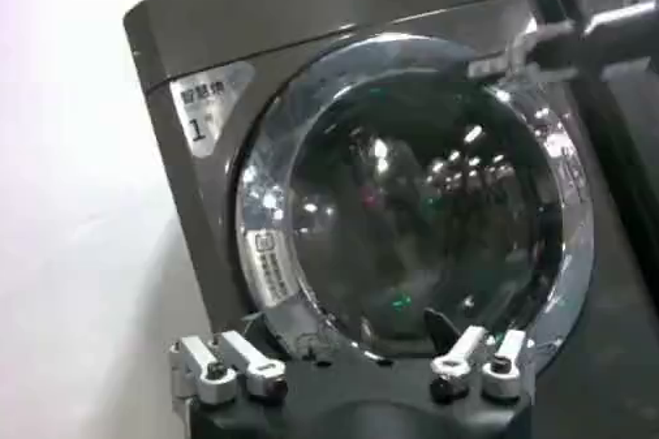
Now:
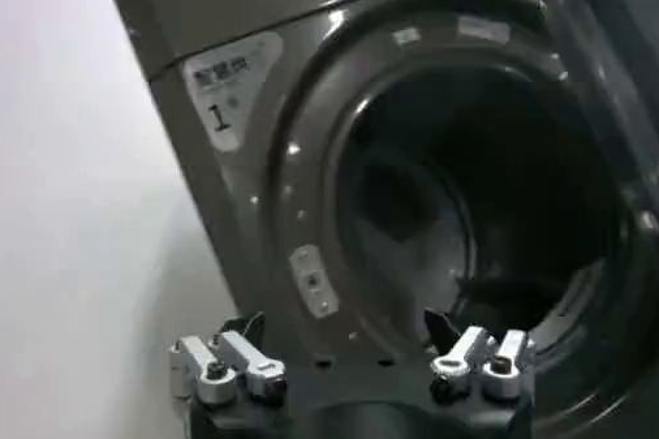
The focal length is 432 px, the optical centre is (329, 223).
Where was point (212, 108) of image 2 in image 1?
[192, 122]
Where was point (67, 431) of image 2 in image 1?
[75, 384]
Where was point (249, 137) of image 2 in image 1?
[219, 146]
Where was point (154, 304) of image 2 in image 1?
[159, 280]
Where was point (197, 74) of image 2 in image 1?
[183, 93]
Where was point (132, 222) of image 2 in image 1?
[145, 205]
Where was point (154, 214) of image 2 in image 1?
[165, 199]
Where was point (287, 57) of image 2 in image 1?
[257, 82]
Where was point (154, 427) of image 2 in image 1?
[150, 389]
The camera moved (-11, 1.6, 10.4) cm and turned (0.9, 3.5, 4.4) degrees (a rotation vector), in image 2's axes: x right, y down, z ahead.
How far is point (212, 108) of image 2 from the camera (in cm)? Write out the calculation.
Same point in image 1: (192, 122)
Lens distortion: small
Corrected for the turn = (192, 122) rotated by (-0.9, -3.5, -4.4) degrees = (156, 139)
Parallax in x = 156 − 212 = -56 px
Pixels from centre = 156 − 329 = -173 px
Depth = (focal length × move right − pixels from centre × move ahead) / parallax = (432 × (-11) − (-173) × 10.4) / (-56) = (-4752 − (-1799.2)) / (-56) = -2952.8 / (-56) = 52.7 cm
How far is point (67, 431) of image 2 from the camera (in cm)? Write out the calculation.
Same point in image 1: (75, 384)
Lens distortion: small
Corrected for the turn = (75, 384) rotated by (-0.9, -3.5, -4.4) degrees = (51, 419)
Parallax in x = 51 − 67 = -16 px
Pixels from centre = 51 − 329 = -278 px
Depth = (focal length × move right − pixels from centre × move ahead) / parallax = (432 × (-11) − (-278) × 10.4) / (-16) = (-4752 − (-2891.2)) / (-16) = -1860.8 / (-16) = 116.3 cm
